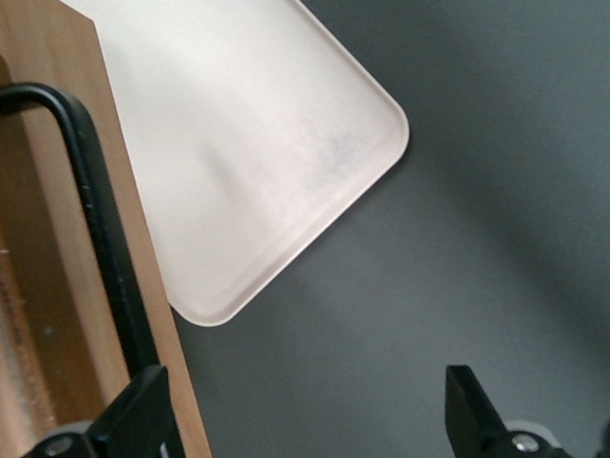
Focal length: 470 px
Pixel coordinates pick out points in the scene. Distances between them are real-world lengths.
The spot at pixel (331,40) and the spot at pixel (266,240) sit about 181 millimeters from each other.
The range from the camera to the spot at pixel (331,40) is 388 millimeters.
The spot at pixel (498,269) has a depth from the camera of 400 millimeters.
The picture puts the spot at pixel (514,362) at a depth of 409 millimeters.
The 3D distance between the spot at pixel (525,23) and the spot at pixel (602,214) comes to 174 millimeters.
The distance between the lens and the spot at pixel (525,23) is 370 millimeters.
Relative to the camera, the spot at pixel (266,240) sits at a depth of 424 millimeters.
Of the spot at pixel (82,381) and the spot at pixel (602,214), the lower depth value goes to the spot at pixel (82,381).
